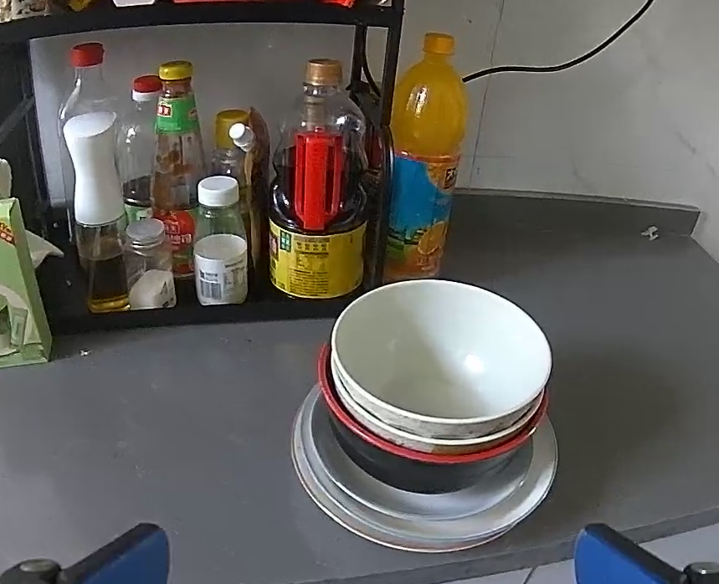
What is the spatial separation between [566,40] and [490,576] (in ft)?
2.124

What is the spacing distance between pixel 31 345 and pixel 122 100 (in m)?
0.283

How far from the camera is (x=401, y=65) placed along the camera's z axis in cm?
72.0

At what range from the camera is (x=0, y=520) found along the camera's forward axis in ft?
1.338

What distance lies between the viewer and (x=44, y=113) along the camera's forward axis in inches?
25.97

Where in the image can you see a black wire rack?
(175, 14)

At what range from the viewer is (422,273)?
2.252 feet

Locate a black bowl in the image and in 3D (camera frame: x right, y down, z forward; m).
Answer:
[424,473], at (0.043, 0.119, 0.396)

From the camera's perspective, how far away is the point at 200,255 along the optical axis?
1.993 ft

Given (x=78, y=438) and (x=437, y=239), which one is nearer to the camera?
(x=78, y=438)

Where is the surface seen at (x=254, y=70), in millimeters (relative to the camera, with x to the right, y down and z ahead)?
(-123, -263, 695)

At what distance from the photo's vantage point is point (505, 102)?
778 mm

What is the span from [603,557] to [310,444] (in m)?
0.355

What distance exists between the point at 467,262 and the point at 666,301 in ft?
0.901

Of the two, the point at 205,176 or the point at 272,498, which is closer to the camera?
the point at 272,498

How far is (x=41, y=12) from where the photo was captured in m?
0.477

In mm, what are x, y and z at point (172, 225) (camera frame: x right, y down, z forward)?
(-190, -71, 611)

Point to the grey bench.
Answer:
(180, 423)

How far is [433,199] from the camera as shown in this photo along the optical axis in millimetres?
632

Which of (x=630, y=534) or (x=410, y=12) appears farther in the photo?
(x=410, y=12)
